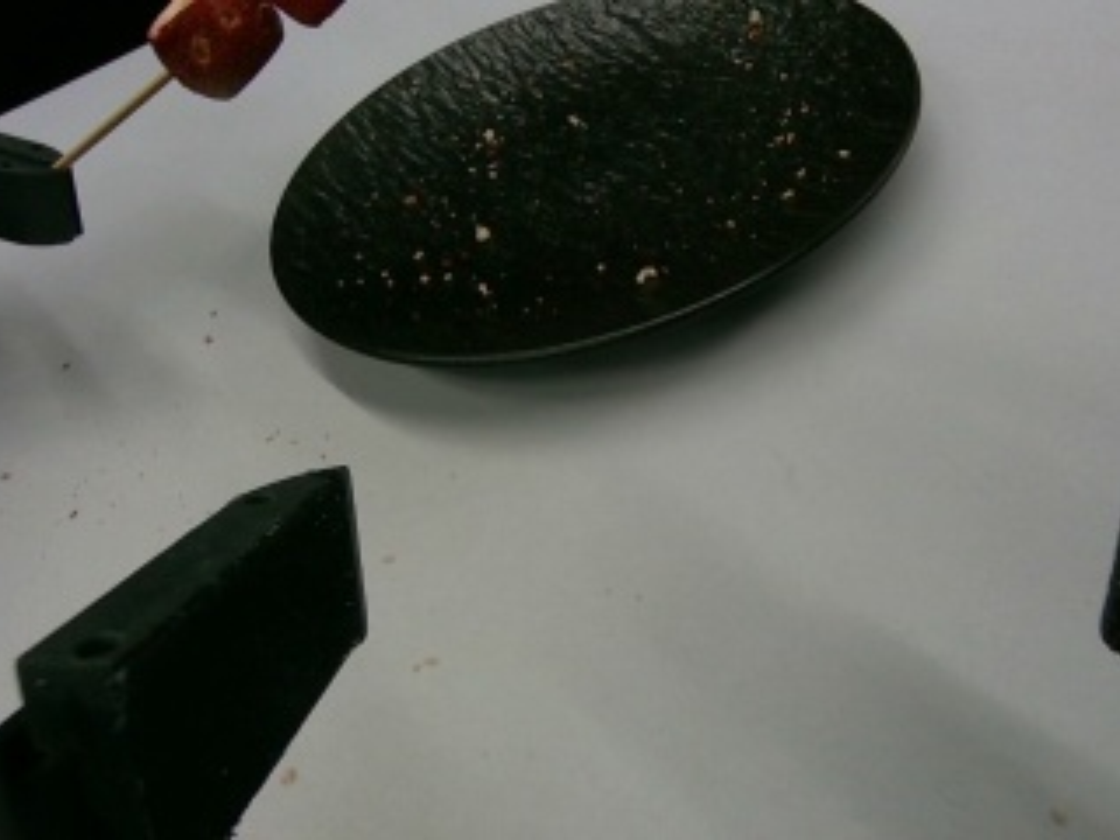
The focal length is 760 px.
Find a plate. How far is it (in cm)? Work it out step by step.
Location: (603, 166)
Edge pixels: (274, 259), (916, 76)
Span in pixels = √((916 − 274)² + (259 − 76)²) = 668 px
True span ≈ 19.6 cm
Depth = focal length × true span ÷ span in pixels = 760 × 19.6 ÷ 668 = 22.3 cm
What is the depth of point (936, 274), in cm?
19.8
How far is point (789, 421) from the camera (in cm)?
17.8
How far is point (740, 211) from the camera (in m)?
0.209
